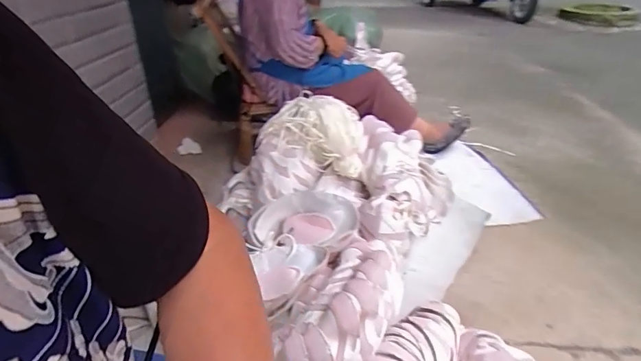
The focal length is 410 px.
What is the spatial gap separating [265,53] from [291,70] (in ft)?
0.523

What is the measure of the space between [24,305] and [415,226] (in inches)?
42.29

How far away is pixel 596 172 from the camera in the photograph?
167.1 centimetres

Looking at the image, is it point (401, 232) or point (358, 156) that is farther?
point (358, 156)

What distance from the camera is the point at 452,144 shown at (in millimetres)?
1739

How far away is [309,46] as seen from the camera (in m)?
1.374

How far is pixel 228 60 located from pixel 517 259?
1.150 meters

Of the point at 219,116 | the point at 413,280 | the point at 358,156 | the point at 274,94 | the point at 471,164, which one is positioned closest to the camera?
the point at 413,280

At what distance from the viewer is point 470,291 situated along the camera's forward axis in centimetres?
108.9

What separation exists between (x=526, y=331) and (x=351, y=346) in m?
0.588

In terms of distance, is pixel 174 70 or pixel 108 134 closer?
pixel 108 134

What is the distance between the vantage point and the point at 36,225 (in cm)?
19.2

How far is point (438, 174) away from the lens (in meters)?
1.394

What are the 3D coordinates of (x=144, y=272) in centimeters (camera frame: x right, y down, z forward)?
(-11.8, 6.1, 27.6)

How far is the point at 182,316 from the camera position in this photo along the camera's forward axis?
28.0 cm

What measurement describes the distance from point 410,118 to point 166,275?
4.780 ft

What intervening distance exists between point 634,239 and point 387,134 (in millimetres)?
926

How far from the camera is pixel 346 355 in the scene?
1.995ft

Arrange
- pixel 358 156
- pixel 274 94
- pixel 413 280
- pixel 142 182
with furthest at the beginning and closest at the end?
pixel 274 94 → pixel 358 156 → pixel 413 280 → pixel 142 182

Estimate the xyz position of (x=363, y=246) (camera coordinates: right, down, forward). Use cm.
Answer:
(8.6, 13.1, 82.5)

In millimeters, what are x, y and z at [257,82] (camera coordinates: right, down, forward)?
(-224, -349, 1476)

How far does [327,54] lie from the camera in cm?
149.7

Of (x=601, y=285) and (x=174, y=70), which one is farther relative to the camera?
(x=174, y=70)
